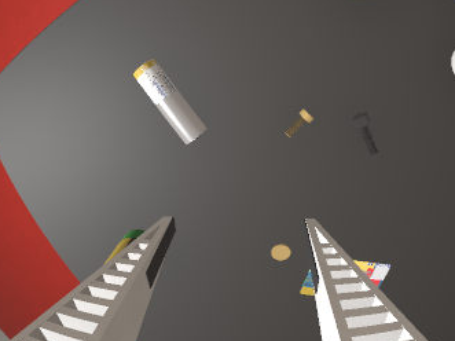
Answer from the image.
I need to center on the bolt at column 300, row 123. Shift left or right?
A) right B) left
A
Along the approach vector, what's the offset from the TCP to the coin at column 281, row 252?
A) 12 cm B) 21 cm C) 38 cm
A
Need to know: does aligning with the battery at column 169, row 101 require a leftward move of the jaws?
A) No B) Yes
B
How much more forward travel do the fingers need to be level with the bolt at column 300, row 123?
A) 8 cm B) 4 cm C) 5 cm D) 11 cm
D
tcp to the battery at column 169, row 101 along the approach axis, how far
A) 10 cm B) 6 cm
A
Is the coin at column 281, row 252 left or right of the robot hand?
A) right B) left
A
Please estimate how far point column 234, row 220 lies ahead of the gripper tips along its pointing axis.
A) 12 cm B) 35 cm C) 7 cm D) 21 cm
A
